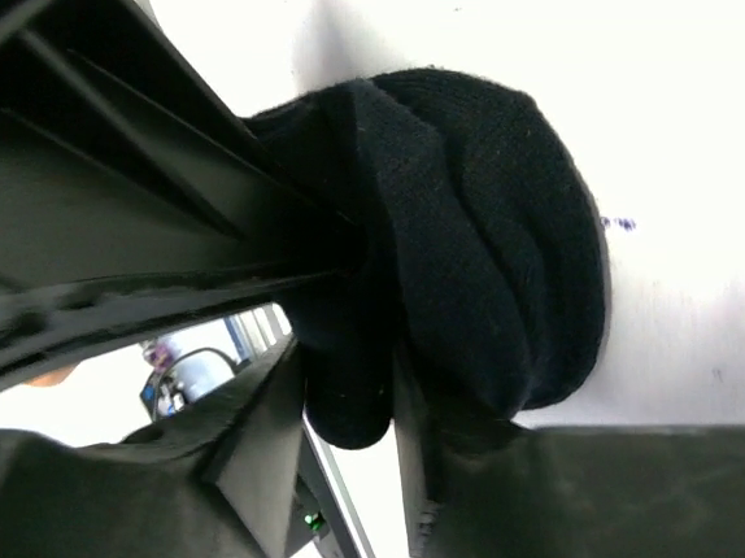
Input: How far does the camera sit from the soft black knit sock?
Output: 93 mm
Input: Should the end effector go left or right so it's aligned with the soft black knit sock?
Output: right
